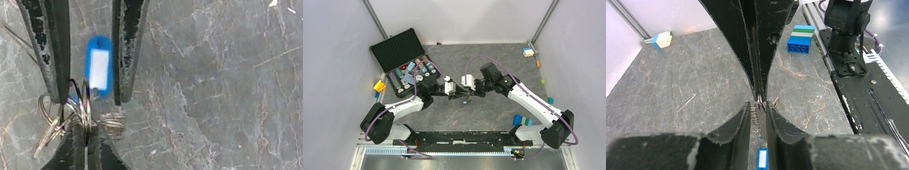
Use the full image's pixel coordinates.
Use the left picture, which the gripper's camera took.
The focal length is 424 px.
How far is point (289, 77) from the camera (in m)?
0.354
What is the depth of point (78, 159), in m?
0.109
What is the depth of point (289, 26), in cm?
35.1
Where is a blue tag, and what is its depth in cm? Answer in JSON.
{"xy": [99, 64], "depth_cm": 32.4}
